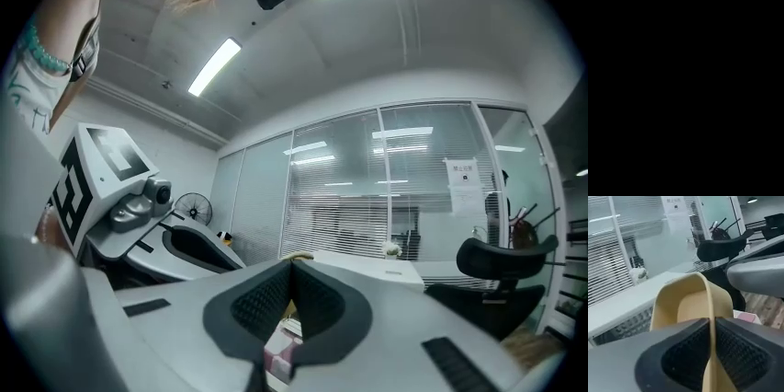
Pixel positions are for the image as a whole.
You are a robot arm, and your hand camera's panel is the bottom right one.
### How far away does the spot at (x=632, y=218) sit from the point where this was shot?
About 1.082 m from the camera.

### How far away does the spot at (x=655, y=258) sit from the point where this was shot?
About 1.302 m from the camera.

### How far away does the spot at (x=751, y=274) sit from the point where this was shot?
About 0.091 m from the camera.

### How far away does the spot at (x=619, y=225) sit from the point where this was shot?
About 1.035 m from the camera.

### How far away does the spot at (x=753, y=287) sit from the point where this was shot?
About 0.097 m from the camera.

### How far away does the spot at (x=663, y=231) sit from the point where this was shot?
About 1.282 m from the camera.

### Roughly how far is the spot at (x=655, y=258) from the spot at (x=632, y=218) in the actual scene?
Around 0.452 m, point to point.

